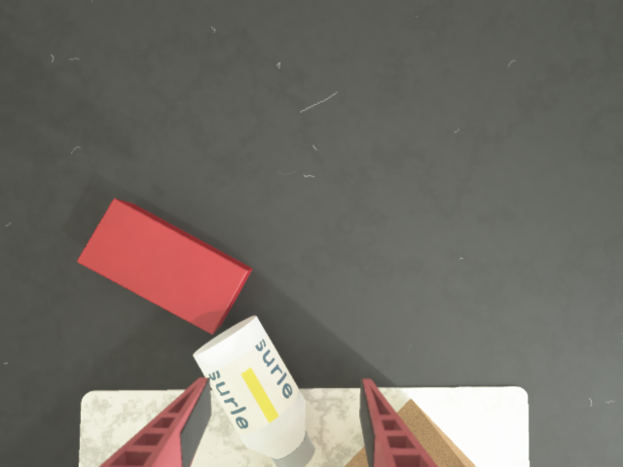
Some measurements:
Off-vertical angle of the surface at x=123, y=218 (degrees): 90 degrees
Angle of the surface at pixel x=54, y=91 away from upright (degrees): 90 degrees
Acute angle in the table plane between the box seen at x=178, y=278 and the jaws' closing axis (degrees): 28 degrees
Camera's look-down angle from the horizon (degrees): 86 degrees
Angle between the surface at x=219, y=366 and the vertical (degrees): 74 degrees
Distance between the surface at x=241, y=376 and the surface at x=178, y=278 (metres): 0.08 m
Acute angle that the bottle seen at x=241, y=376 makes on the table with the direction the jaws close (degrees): 59 degrees
